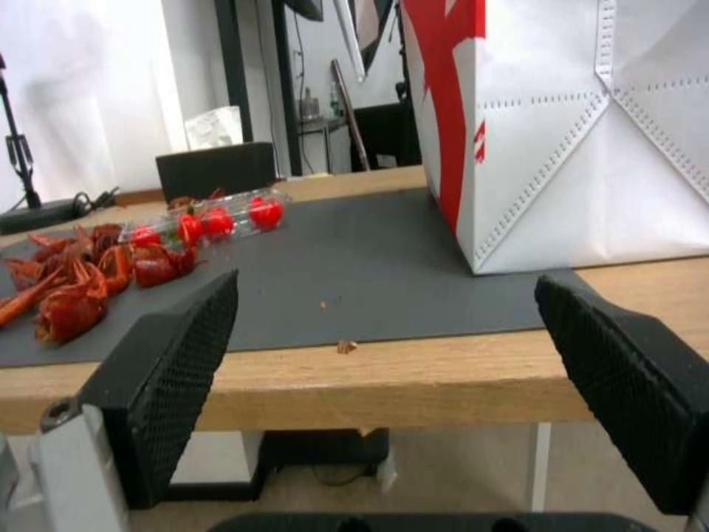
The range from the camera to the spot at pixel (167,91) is 80 cm.
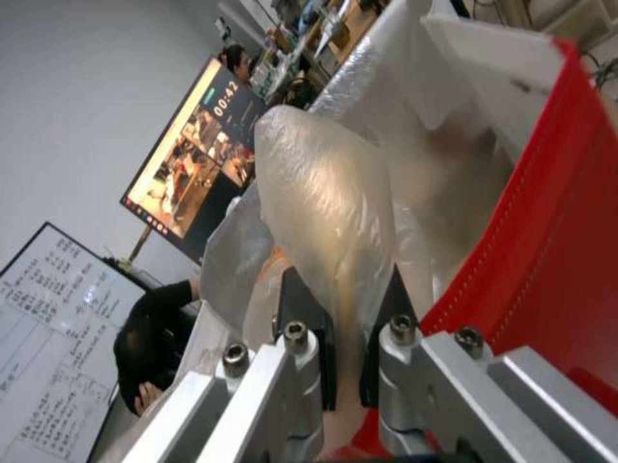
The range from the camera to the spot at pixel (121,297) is 237 cm.
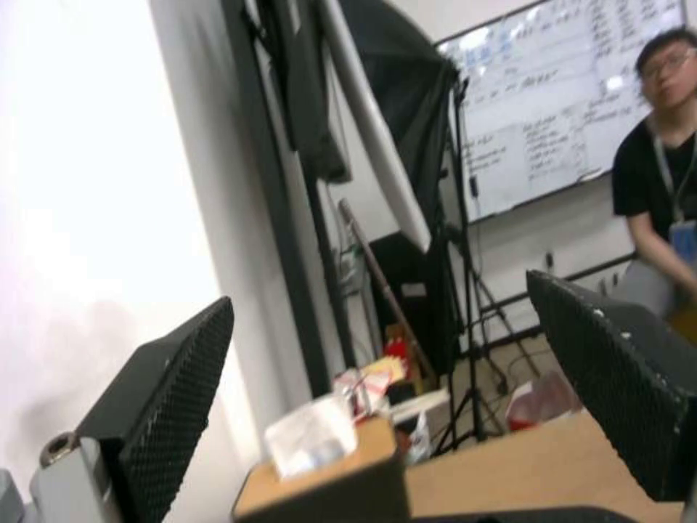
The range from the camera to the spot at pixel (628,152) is 148 cm.
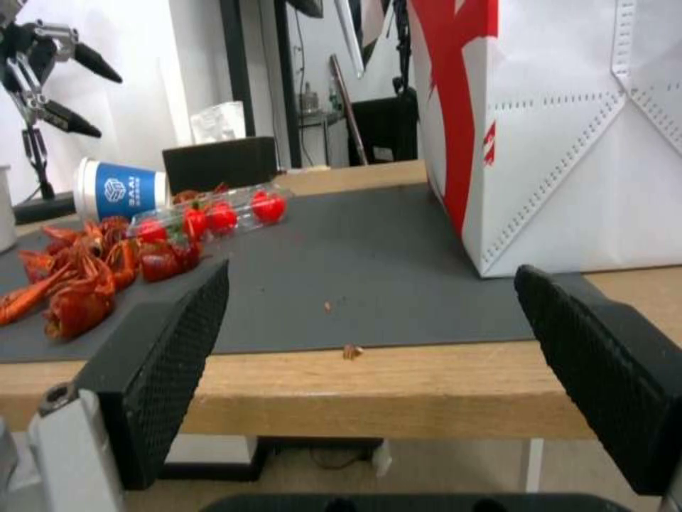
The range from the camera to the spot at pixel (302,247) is 38 cm.
